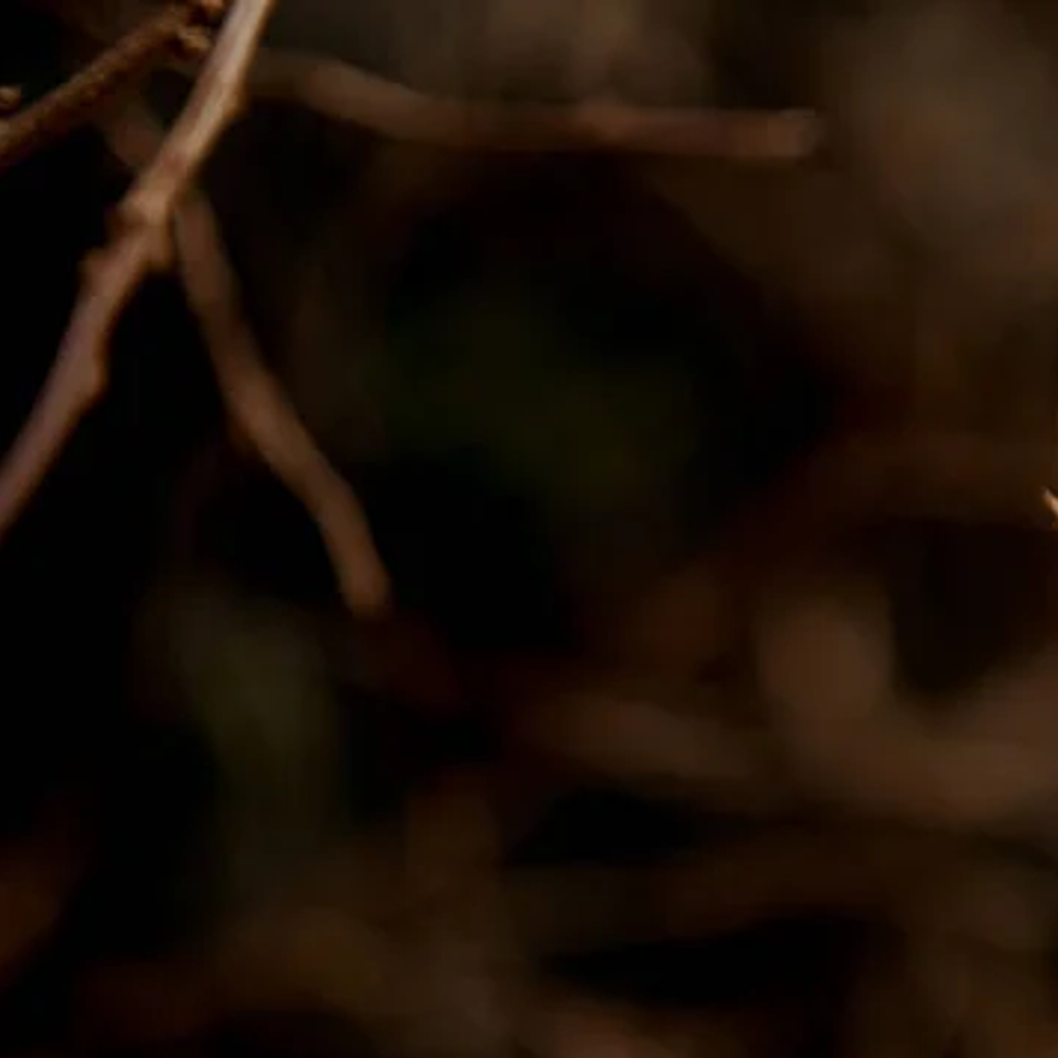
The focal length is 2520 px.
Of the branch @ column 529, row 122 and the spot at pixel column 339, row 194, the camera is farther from the spot at pixel column 339, row 194.
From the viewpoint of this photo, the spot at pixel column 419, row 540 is 64.5 cm away.
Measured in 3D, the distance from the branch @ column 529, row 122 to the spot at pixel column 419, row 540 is 19.8 cm.
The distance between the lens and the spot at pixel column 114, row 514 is 58.0 cm.
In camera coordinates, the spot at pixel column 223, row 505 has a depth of 60.0 cm.
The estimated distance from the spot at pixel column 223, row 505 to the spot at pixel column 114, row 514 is 2.8 cm.
